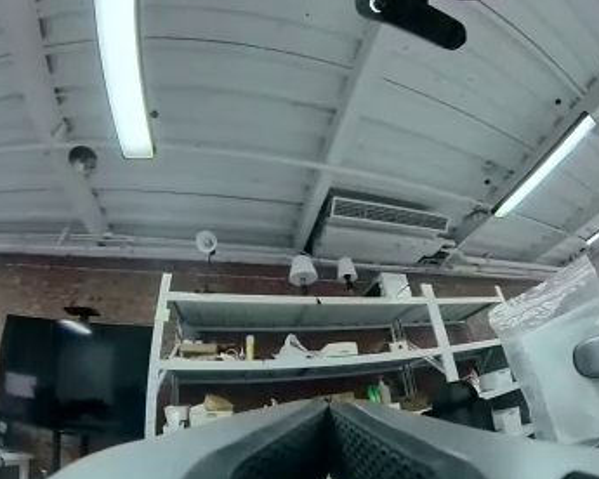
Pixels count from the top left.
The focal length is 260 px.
| range to pixel <320, 375> | 1.9 meters |
| range to pixel <275, 318> | 1.9 meters |
| range to pixel <469, 273> | 3.0 meters |
| range to pixel <537, 200> | 2.5 meters |
| range to pixel <483, 413> | 1.1 meters |
| range to pixel <394, 106> | 1.7 meters |
